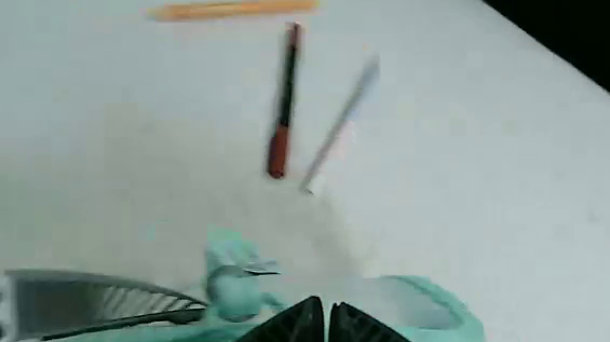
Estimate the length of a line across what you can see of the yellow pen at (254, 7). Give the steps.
Real size ≈ 14.0 cm
Edges: (148, 15), (318, 3)
Apparent size = √((318 − 148)² + (15 − 3)²) = 170 px
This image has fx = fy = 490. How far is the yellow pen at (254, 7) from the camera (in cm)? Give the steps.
Distance = focal length × real size ÷ apparent size = 490 × 14.0 ÷ 170 = 40.4 cm
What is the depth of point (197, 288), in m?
0.34
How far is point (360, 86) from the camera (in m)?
0.41
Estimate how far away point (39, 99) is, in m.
0.36
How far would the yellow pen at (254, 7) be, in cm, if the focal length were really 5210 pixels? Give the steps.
Distance = focal length × real size ÷ apparent size = 5210 × 14.0 ÷ 170 = 429.1 cm
